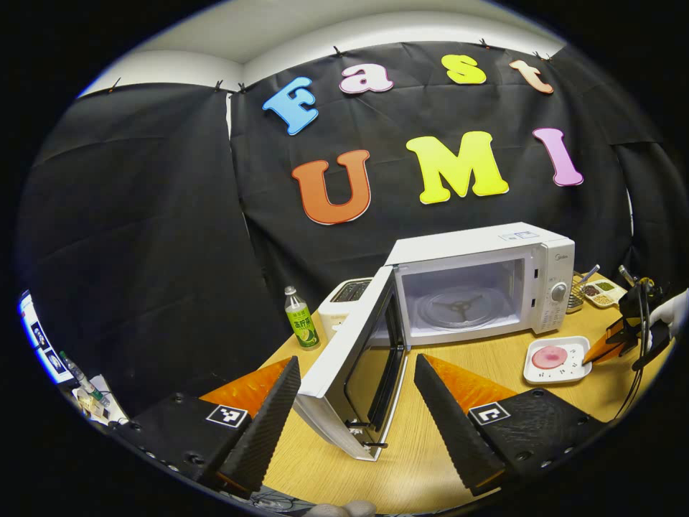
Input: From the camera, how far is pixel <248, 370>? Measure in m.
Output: 0.827 meters
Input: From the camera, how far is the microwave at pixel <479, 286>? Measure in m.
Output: 0.590 meters
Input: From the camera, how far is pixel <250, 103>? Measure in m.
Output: 0.757 meters
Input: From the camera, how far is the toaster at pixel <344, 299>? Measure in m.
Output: 0.516 meters
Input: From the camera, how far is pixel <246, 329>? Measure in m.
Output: 0.847 meters
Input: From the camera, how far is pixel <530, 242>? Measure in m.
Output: 0.344 meters
